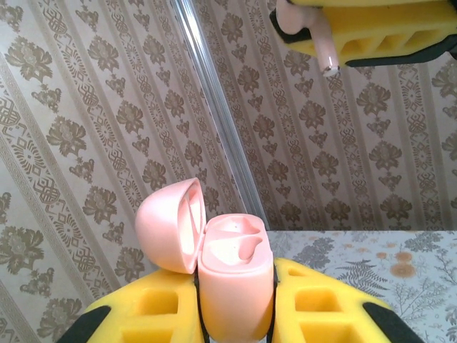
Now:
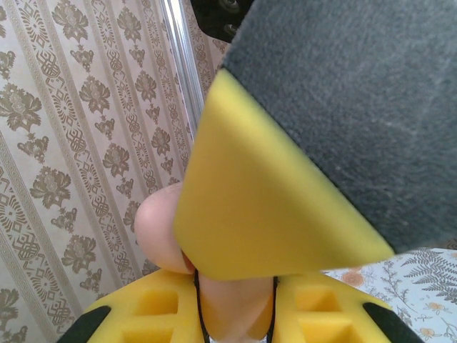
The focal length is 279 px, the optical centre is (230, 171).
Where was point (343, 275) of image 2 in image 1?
[392, 267]
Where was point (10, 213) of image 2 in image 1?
[68, 230]
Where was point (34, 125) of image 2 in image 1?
[81, 150]
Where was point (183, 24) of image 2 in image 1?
[202, 42]
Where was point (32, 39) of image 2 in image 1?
[73, 75]
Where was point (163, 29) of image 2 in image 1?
[184, 49]
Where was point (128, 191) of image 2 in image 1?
hidden
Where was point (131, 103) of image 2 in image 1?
[162, 120]
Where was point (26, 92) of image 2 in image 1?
[72, 122]
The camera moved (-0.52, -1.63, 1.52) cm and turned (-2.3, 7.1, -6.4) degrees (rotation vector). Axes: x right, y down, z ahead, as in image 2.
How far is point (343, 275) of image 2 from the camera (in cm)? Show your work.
In image 1: (392, 267)
Lens distortion: small
Without the rotation = (392, 267) rotated by (2.3, -7.1, 6.4) degrees = (337, 264)
Parallax in y = 264 - 275 = -11 px
Pixels from centre = 264 - 171 = 93 px
Depth = (focal length * move down - pixels from centre * move ahead) / parallax = (279 * (-1.63) - 93 * 1.52) / (-11) = (-454.77 - 141.36) / (-11) = -596.13 / (-11) = 54.2 cm
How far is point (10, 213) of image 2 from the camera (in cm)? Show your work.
In image 1: (68, 230)
Lens distortion: small
Without the rotation = (68, 230) rotated by (2.3, -7.1, 6.4) degrees = (14, 201)
Parallax in y = 201 - 213 = -12 px
Pixels from centre = 201 - 171 = 30 px
Depth = (focal length * move down - pixels from centre * move ahead) / parallax = (279 * (-1.63) - 30 * 1.52) / (-12) = (-454.77 - 45.6) / (-12) = -500.37 / (-12) = 41.7 cm
